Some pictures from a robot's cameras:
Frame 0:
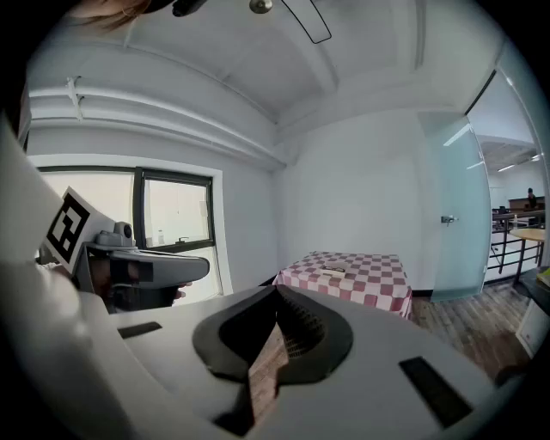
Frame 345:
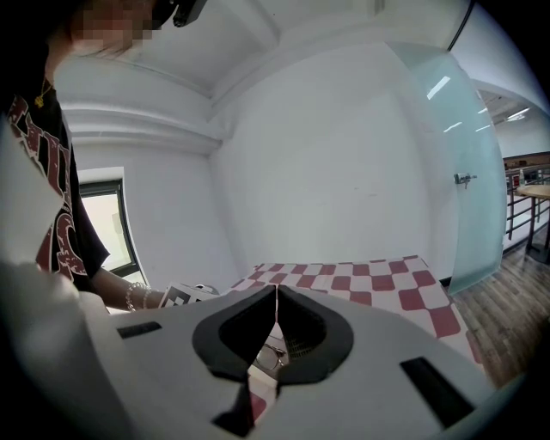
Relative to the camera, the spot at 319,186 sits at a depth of 103 cm.
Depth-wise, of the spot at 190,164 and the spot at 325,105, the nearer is the spot at 325,105.
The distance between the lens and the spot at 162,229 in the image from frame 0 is 117 cm.
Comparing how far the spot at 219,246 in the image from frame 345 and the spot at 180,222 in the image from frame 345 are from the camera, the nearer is the spot at 180,222 in the image from frame 345.
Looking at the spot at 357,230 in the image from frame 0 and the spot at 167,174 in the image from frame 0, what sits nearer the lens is the spot at 167,174 in the image from frame 0.
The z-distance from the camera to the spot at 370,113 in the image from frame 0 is 124 cm.
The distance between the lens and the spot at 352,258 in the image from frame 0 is 99 cm.
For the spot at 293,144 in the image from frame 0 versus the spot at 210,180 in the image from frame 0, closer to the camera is the spot at 210,180 in the image from frame 0.
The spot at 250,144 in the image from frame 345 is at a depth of 123 cm.
